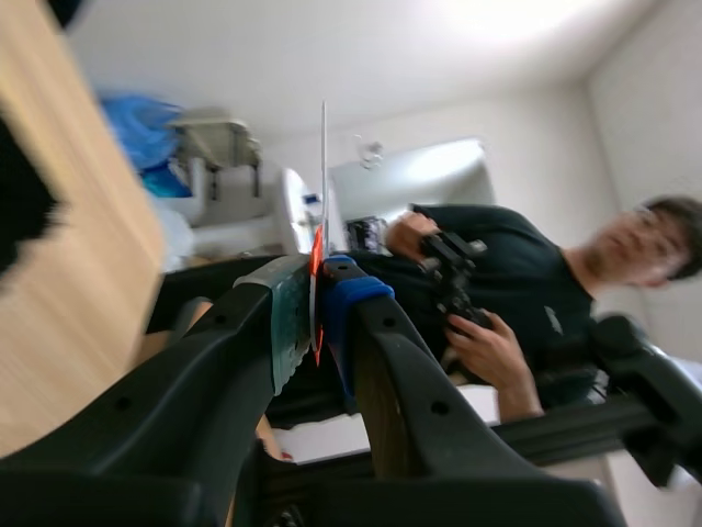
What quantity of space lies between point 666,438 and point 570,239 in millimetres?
1846

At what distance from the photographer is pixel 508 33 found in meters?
1.697

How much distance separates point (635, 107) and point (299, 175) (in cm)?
164.5

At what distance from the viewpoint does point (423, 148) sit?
7.533 ft

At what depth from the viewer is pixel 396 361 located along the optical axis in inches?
3.02

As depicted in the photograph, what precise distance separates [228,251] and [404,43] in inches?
51.06

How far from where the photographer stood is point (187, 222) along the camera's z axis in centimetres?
224.8

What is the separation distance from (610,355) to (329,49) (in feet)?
4.729

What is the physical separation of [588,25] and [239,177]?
178.9 centimetres

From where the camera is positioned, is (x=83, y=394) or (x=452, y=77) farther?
(x=452, y=77)

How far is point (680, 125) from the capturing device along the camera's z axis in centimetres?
167.2

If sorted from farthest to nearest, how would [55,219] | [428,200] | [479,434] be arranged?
[428,200], [55,219], [479,434]

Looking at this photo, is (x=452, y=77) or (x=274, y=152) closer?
(x=452, y=77)

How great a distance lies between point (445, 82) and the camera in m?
2.009

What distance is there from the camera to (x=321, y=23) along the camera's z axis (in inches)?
58.14

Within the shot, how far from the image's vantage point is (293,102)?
1962 millimetres

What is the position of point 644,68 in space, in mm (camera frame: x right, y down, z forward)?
(1212, -813, 1788)

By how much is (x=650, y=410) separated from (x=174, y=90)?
1817mm

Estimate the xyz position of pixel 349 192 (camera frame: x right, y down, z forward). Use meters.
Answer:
(-0.051, -0.408, 2.578)

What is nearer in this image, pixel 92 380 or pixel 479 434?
pixel 479 434

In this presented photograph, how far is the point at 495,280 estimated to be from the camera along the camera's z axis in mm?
908

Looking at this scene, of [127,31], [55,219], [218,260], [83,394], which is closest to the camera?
[55,219]

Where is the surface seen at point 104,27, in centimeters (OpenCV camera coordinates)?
(-78.5, -72.2, 131.0)
